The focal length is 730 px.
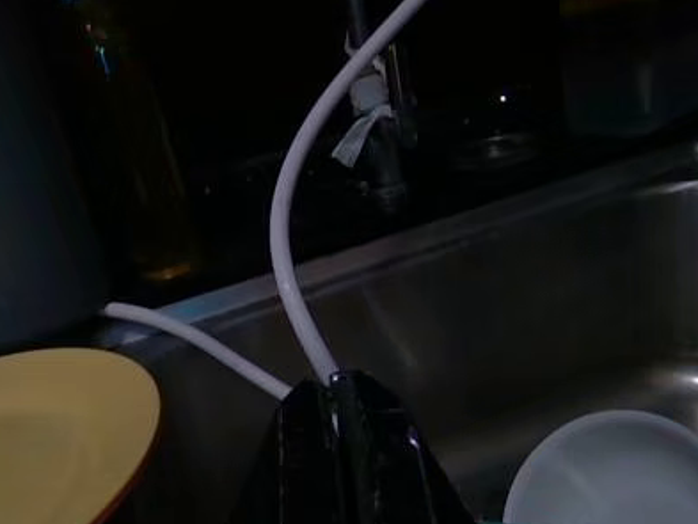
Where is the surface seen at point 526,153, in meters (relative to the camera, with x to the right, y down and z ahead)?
(0.152, -0.093, 0.656)

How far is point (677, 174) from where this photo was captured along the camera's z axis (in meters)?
0.64

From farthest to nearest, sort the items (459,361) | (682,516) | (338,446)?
(459,361) > (682,516) > (338,446)

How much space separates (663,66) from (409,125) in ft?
0.79

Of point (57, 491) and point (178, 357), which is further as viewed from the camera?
point (178, 357)

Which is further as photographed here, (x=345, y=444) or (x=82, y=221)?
(x=82, y=221)

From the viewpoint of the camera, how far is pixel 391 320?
57.5 centimetres

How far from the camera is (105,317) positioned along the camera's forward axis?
0.51m

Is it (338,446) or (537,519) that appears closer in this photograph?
(338,446)

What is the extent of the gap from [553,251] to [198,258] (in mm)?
287

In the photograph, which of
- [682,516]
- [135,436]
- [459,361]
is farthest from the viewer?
[459,361]

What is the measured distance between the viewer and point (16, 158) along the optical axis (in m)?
0.44

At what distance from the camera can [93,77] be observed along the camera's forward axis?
1.612 ft

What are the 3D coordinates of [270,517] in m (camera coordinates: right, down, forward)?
(-0.008, 0.027, 0.075)

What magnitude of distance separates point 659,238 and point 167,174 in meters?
0.40

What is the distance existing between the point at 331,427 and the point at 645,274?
1.962 feet

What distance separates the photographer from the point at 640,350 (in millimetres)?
652

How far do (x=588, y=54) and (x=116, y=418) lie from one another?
0.53 metres

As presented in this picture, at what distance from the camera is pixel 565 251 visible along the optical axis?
0.61 metres

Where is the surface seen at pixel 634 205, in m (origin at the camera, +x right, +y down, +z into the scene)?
(0.233, -0.045, 0.623)

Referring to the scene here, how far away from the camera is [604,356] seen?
0.65m

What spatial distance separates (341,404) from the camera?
95mm

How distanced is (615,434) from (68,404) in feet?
1.22
